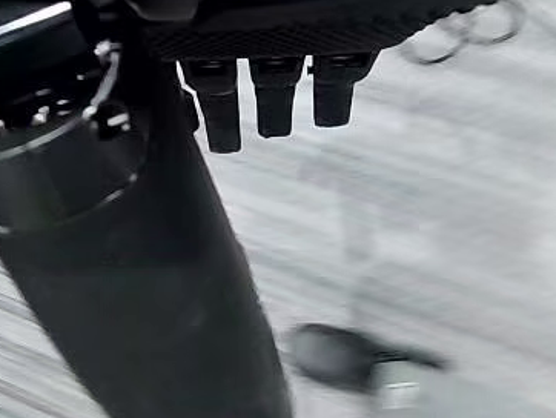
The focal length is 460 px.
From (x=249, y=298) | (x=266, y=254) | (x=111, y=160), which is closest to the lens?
(x=111, y=160)

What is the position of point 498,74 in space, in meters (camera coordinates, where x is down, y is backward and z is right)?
(-0.185, -0.662, 0.296)

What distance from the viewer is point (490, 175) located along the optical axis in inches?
25.39

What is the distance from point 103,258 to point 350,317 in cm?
57.8

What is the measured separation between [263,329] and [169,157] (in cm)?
4.8

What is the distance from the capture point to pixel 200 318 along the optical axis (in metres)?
0.085

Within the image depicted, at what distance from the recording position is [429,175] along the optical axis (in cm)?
64.3

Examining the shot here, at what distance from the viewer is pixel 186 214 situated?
0.076 metres

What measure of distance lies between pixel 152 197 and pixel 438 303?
1.991 ft

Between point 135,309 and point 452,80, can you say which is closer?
point 135,309

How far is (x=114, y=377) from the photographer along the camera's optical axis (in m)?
0.086

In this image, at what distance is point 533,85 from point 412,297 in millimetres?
329

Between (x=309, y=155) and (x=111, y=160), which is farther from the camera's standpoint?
(x=309, y=155)

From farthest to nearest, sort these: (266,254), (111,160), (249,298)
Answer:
1. (266,254)
2. (249,298)
3. (111,160)

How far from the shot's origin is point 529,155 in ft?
2.127

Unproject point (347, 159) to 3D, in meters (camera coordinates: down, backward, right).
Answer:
(-0.070, -0.652, 0.093)

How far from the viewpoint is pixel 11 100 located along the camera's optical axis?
5.8 centimetres

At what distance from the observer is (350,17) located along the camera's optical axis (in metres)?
0.064

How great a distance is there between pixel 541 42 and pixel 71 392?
792 mm

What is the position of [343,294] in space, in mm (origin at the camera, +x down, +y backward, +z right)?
(108, -625, 81)

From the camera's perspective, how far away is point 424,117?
65.5 centimetres

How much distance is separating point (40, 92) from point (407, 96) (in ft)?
2.140

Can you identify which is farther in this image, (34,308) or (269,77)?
(269,77)
